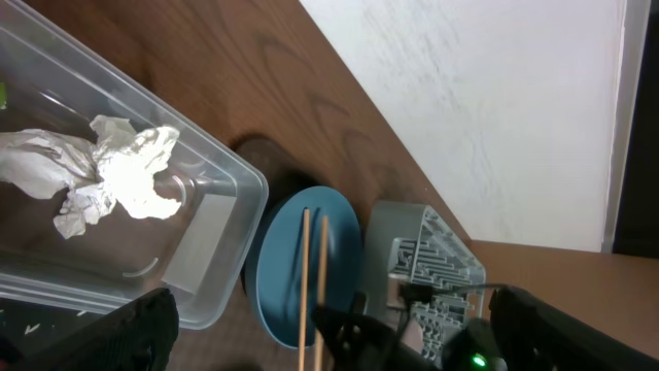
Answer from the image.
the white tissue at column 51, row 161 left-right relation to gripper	left
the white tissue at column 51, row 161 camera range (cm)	22
